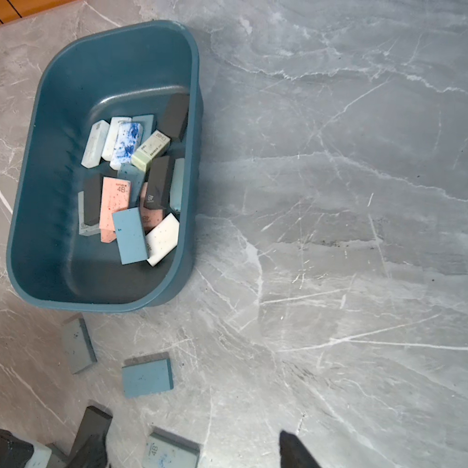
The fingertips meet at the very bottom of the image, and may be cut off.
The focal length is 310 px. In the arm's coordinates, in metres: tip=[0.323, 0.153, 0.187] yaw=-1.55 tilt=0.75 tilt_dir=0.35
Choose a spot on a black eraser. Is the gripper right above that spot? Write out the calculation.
Black eraser: pixel (163, 164)
Spot straight below the gripper: (255, 392)
Gap right in the image ≈ -0.072 m
Gap up in the image ≈ 0.185 m
Image right, in the arm's axes = (cos(yaw), sin(yaw)) = (cos(-1.55), sin(-1.55)) = (0.021, -1.000)
Image up, in the arm's axes = (-sin(yaw), cos(yaw)) = (1.000, 0.021)
Move = gap right · image right + gap up · image up = -0.072 · (0.021, -1.000) + 0.185 · (1.000, 0.021) = (0.183, 0.076) m
Target = tip + move = (0.323, 0.153) + (0.183, 0.076) = (0.506, 0.229) m
Length of the move = √(0.183² + 0.076²) = 0.198 m
Lined up (within 0.02 m)? 0.198 ≥ 0.02, so no
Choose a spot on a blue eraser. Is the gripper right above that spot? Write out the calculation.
Blue eraser: pixel (144, 378)
Spot straight below the gripper: (255, 392)
Gap right in the image ≈ -0.095 m
Gap up in the image ≈ 0.008 m
Image right, in the arm's axes = (cos(yaw), sin(yaw)) = (cos(-1.55), sin(-1.55)) = (0.021, -1.000)
Image up, in the arm's axes = (-sin(yaw), cos(yaw)) = (1.000, 0.021)
Move = gap right · image right + gap up · image up = -0.095 · (0.021, -1.000) + 0.008 · (1.000, 0.021) = (0.006, 0.095) m
Target = tip + move = (0.323, 0.153) + (0.006, 0.095) = (0.329, 0.248) m
Length of the move = √(0.006² + 0.095²) = 0.095 m
Lined up (within 0.02 m)? 0.095 ≥ 0.02, so no
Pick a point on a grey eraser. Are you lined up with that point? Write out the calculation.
Grey eraser: pixel (76, 339)
Spot straight below the gripper: (255, 392)
Gap right in the image ≈ -0.167 m
Gap up in the image ≈ 0.039 m
Image right, in the arm's axes = (cos(yaw), sin(yaw)) = (cos(-1.55), sin(-1.55)) = (0.021, -1.000)
Image up, in the arm's axes = (-sin(yaw), cos(yaw)) = (1.000, 0.021)
Move = gap right · image right + gap up · image up = -0.167 · (0.021, -1.000) + 0.039 · (1.000, 0.021) = (0.035, 0.168) m
Target = tip + move = (0.323, 0.153) + (0.035, 0.168) = (0.358, 0.321) m
Length of the move = √(0.035² + 0.168²) = 0.172 m
Lined up (within 0.02 m)? 0.172 ≥ 0.02, so no
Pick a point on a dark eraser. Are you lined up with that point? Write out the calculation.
Dark eraser: pixel (172, 123)
Spot straight below the gripper: (255, 392)
Gap right in the image ≈ -0.071 m
Gap up in the image ≈ 0.239 m
Image right, in the arm's axes = (cos(yaw), sin(yaw)) = (cos(-1.55), sin(-1.55)) = (0.021, -1.000)
Image up, in the arm's axes = (-sin(yaw), cos(yaw)) = (1.000, 0.021)
Move = gap right · image right + gap up · image up = -0.071 · (0.021, -1.000) + 0.239 · (1.000, 0.021) = (0.238, 0.076) m
Target = tip + move = (0.323, 0.153) + (0.238, 0.076) = (0.561, 0.229) m
Length of the move = √(0.238² + 0.076²) = 0.250 m
Lined up (within 0.02 m)? 0.250 ≥ 0.02, so no
